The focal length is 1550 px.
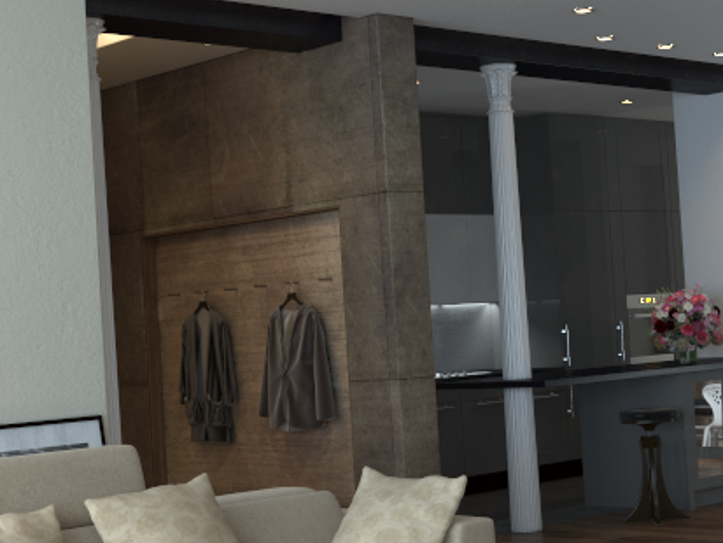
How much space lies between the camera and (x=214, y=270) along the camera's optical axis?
9.72 metres

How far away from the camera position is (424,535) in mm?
5476

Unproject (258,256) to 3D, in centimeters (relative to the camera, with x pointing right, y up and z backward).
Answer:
(-61, 9, -938)

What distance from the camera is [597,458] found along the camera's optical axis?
1053cm

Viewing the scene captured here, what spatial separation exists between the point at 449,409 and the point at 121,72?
3.62 meters

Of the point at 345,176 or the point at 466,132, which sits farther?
the point at 466,132

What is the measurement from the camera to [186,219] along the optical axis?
32.0ft

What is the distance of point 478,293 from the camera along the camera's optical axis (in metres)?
12.5

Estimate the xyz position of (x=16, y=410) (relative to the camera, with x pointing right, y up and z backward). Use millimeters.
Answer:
(-1484, -601, -6846)

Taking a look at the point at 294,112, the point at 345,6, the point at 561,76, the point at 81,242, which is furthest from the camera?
the point at 561,76

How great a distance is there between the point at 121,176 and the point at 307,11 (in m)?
2.38

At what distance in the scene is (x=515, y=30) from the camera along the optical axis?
9073mm

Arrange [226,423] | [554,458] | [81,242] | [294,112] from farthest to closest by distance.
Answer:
[554,458], [226,423], [294,112], [81,242]

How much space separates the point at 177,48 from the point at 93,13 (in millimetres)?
1556

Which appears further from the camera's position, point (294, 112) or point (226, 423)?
point (226, 423)

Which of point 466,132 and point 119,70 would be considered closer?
point 119,70

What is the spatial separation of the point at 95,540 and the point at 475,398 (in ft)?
22.4

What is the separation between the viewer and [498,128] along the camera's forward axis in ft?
31.5

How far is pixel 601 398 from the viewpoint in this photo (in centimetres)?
1050

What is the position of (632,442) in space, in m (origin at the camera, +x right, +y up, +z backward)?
(1.82, -1.14, -10.30)

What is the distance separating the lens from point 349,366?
860cm

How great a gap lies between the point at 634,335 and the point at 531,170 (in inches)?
67.3

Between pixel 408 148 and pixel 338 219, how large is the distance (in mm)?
646
